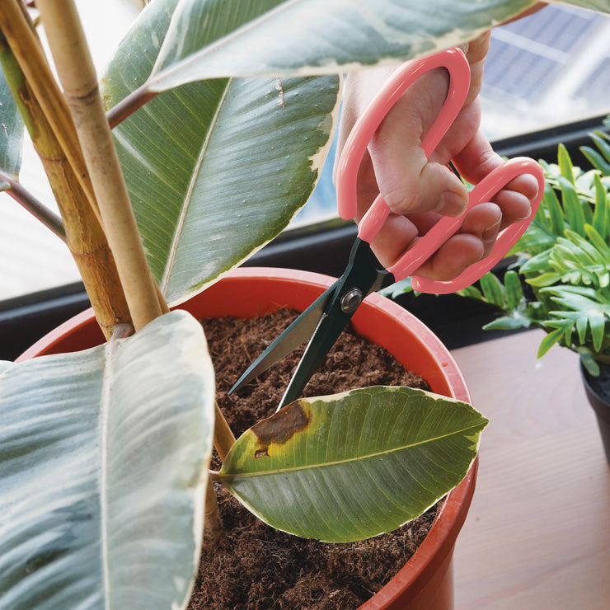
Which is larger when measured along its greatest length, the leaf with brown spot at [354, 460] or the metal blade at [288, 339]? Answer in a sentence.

Setting the leaf with brown spot at [354, 460] against the metal blade at [288, 339], the bigger one is the leaf with brown spot.

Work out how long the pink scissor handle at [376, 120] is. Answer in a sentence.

The estimated length of the pink scissor handle at [376, 120] is 85 millimeters.

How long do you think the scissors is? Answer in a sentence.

Along its longest axis, the scissors measures 183 millimeters.

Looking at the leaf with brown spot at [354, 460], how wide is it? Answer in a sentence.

From the image, the width of the leaf with brown spot at [354, 460] is estimated at 59 millimeters.

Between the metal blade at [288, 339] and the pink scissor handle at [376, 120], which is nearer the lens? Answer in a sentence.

Of the metal blade at [288, 339] and the pink scissor handle at [376, 120], the one nearer the lens is the pink scissor handle.

